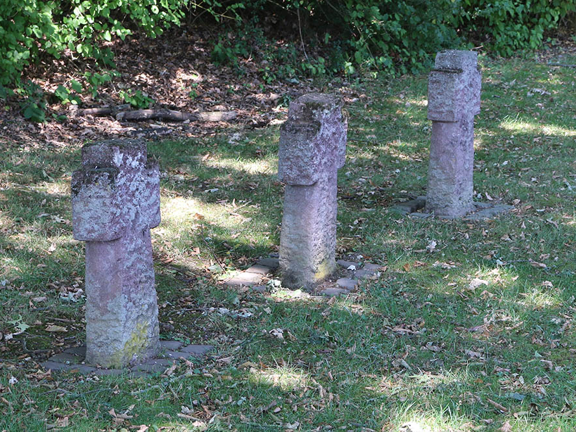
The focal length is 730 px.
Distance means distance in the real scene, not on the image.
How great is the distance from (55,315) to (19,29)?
213 inches

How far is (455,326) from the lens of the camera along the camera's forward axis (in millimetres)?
4955

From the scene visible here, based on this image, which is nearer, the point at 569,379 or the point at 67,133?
the point at 569,379

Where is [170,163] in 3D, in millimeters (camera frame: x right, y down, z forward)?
(-1375, -615, 8523)

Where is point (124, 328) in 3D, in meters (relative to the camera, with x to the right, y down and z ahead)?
(-0.96, 0.67, 4.29)

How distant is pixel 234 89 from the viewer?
38.8 ft

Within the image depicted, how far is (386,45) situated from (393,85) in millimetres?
1182

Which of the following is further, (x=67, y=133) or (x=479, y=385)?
(x=67, y=133)

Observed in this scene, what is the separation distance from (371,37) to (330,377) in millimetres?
9819

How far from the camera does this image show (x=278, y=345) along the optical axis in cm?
467

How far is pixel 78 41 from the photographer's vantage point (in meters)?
10.5

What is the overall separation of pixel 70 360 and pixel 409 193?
453 centimetres

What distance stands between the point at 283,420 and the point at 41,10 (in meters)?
7.25

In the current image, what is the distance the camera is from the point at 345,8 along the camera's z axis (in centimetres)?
1269

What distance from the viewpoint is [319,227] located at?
18.3 feet

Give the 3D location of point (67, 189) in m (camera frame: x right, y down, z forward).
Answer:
(-2.27, -0.27, 7.47)

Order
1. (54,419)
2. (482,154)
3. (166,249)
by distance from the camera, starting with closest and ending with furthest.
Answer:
(54,419) < (166,249) < (482,154)

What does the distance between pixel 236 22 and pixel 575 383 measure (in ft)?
33.7

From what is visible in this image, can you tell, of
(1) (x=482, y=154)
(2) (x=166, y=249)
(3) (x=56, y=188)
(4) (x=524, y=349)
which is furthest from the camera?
(1) (x=482, y=154)

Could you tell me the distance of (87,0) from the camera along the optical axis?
979 centimetres

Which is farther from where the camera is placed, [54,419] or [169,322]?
[169,322]

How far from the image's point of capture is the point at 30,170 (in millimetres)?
7795

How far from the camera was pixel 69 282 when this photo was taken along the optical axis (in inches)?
216
